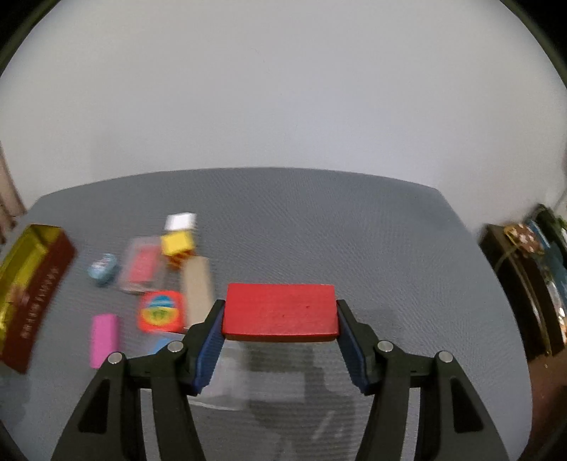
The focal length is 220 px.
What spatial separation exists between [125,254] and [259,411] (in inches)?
10.03

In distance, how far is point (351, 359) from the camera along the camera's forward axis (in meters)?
0.08

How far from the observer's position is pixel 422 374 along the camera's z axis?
60 millimetres

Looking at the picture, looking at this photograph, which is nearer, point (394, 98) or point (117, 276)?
point (117, 276)

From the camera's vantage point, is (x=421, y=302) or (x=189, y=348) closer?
(x=189, y=348)

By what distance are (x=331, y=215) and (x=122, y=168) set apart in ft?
1.49

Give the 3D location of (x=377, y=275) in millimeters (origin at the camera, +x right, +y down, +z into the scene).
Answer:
(112, 43, 244)

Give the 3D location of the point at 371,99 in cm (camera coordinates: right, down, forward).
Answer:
(16.5, -26.1, 32.5)

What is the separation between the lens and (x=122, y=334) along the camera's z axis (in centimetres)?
16.8

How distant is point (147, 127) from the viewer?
32.7 centimetres

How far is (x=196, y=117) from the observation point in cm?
33.4

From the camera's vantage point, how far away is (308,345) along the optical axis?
0.19 meters

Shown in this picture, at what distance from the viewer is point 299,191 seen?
34.9 centimetres

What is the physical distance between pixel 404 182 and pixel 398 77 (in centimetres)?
22.4

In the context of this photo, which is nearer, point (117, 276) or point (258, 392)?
point (258, 392)

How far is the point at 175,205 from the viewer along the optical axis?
0.32 m

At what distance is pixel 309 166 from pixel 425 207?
245 millimetres

